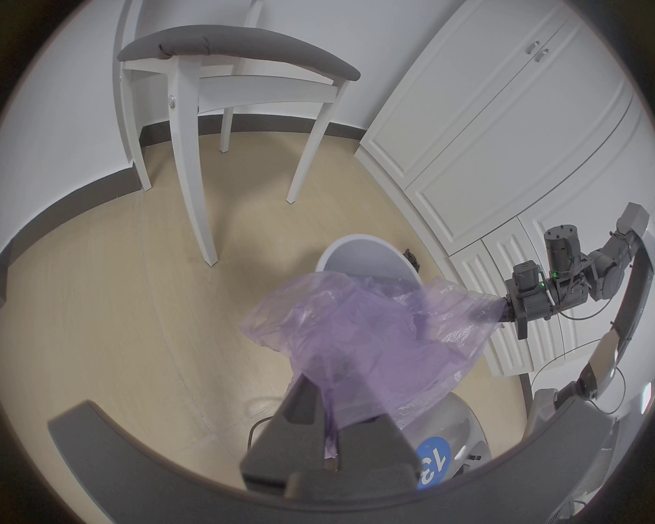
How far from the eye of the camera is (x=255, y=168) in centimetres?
60.2

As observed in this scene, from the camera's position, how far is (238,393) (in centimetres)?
30.1

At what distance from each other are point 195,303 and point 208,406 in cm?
22.8

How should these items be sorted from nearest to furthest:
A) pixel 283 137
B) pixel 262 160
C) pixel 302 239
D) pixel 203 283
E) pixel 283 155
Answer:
pixel 203 283, pixel 302 239, pixel 262 160, pixel 283 155, pixel 283 137

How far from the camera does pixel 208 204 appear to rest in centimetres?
46.3

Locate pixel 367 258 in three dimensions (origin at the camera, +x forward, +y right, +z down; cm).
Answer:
(35.0, 8.4, -0.9)

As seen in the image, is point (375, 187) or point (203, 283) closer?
point (203, 283)

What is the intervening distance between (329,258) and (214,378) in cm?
35.2

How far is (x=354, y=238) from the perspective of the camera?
0.973 feet

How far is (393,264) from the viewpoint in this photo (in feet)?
1.127

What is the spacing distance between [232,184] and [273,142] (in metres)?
0.378

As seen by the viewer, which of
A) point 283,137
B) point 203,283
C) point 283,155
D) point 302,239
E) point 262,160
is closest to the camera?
point 203,283

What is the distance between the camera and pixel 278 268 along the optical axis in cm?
47.3

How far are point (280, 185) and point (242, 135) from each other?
15.22 inches

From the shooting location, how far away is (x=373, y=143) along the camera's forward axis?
0.843m

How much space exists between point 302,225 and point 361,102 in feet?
3.093

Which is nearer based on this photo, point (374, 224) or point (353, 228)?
point (353, 228)

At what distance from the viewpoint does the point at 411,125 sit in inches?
25.67

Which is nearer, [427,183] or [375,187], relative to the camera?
[427,183]

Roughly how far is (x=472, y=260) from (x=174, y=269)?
3.561ft

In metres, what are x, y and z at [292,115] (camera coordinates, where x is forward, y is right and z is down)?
(0.745, -0.173, -0.763)

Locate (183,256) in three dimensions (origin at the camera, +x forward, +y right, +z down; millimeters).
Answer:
(373, -361, -17)

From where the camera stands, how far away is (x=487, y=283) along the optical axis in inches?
24.71
